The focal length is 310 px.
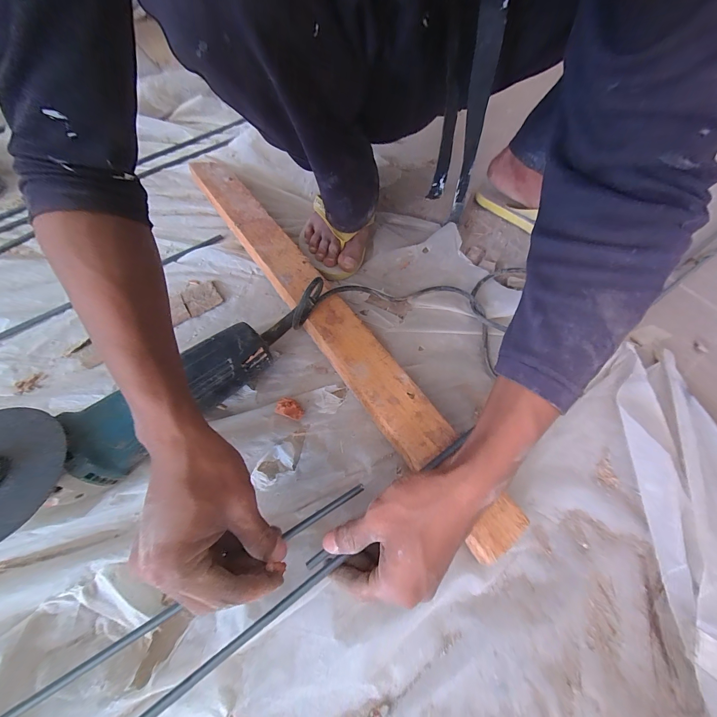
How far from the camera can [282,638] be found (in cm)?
23.6

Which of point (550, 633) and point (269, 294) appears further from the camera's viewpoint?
point (269, 294)

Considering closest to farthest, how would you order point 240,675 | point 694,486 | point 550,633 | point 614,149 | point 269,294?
point 614,149 → point 240,675 → point 550,633 → point 694,486 → point 269,294

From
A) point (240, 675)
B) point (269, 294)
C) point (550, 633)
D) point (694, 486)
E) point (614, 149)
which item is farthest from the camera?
point (269, 294)

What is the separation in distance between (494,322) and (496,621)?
296 millimetres

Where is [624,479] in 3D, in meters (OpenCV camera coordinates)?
(0.269, 0.122, 0.310)

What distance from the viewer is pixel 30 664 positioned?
0.227 m

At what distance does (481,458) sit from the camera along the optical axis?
0.621ft

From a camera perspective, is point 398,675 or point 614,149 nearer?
point 614,149

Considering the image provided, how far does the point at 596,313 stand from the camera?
0.614ft

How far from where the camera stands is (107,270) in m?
0.216

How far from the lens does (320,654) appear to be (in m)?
0.232

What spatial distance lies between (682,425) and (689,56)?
336mm

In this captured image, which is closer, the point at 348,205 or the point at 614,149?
the point at 614,149

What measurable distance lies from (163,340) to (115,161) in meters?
0.133

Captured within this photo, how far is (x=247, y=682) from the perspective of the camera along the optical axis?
0.740 ft

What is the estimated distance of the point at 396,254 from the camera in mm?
444

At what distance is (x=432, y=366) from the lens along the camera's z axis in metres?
0.373

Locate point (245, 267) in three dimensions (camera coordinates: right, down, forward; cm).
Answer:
(-16.2, -13.0, 44.1)

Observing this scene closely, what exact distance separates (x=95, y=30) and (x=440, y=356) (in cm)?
37.3

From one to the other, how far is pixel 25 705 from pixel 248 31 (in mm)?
424

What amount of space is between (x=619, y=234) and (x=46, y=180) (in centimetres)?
37.1

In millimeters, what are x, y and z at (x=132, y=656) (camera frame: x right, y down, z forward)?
(-169, 223, 229)
